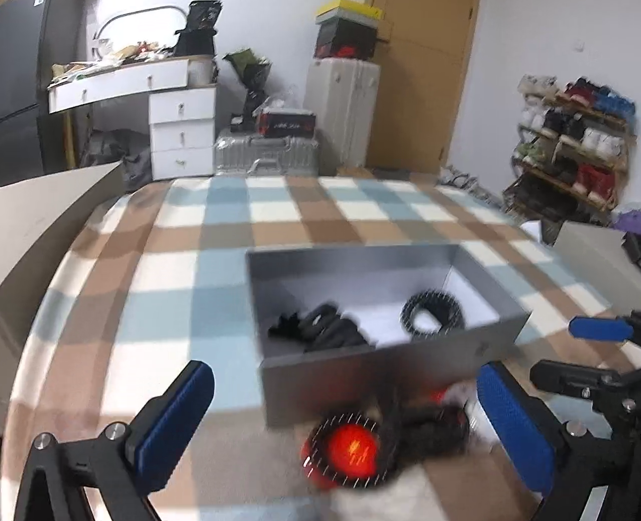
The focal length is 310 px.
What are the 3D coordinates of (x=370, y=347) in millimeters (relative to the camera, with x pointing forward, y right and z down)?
(141, 24, 41)

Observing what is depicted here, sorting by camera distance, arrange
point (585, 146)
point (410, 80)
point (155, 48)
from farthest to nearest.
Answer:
1. point (410, 80)
2. point (155, 48)
3. point (585, 146)

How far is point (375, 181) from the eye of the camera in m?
0.580

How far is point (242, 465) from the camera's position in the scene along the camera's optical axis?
0.455ft

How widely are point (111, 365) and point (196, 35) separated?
1.590 metres

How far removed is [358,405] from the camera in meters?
0.169

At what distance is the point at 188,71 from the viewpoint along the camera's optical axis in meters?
1.191

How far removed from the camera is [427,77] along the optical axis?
74.46 inches

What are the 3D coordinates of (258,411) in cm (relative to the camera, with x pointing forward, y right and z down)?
(17.1, -3.9, 9.2)

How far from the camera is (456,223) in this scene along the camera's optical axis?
45.5 centimetres

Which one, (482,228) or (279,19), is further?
(279,19)

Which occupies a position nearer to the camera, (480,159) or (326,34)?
(326,34)

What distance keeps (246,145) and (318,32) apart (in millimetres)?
1001

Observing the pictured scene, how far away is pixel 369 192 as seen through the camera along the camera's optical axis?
0.522m

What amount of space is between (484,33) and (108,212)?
254.8 centimetres

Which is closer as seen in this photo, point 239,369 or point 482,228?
point 239,369

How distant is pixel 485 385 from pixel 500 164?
2.138 meters

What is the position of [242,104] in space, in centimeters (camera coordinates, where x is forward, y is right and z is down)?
(171.3, -49.6, -97.0)

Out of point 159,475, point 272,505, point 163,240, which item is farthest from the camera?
point 163,240

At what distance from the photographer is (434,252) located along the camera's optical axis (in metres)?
0.248

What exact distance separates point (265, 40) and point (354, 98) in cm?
72.4

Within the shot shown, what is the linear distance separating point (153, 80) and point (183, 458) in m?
1.573

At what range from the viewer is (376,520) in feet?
0.381
